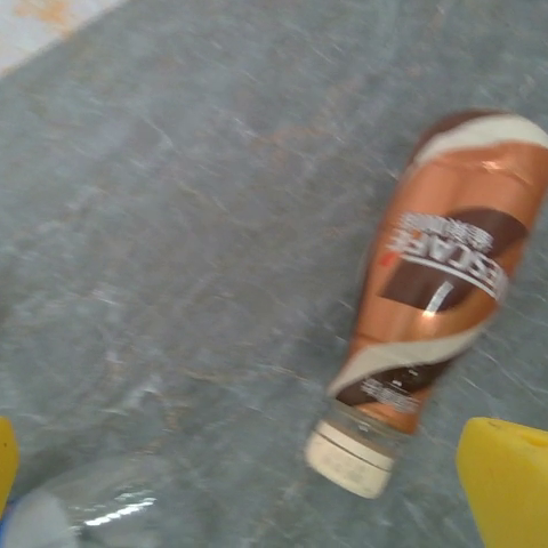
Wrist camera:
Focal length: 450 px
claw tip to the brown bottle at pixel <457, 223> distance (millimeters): 127
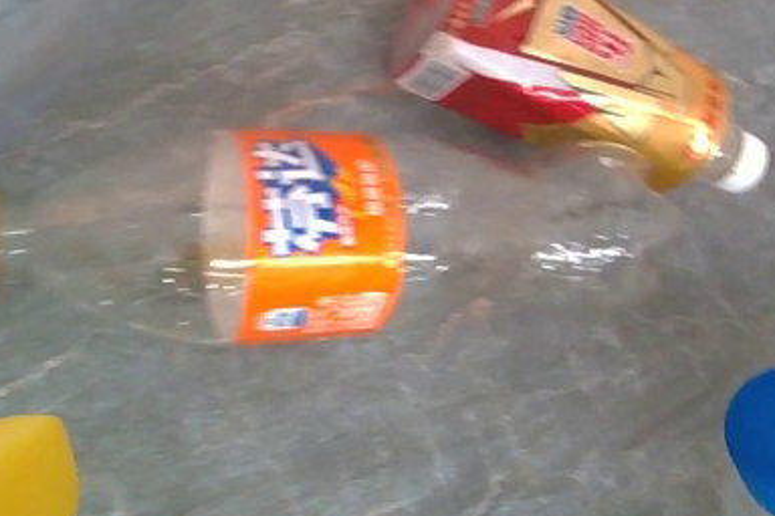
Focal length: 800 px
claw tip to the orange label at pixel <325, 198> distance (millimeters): 155
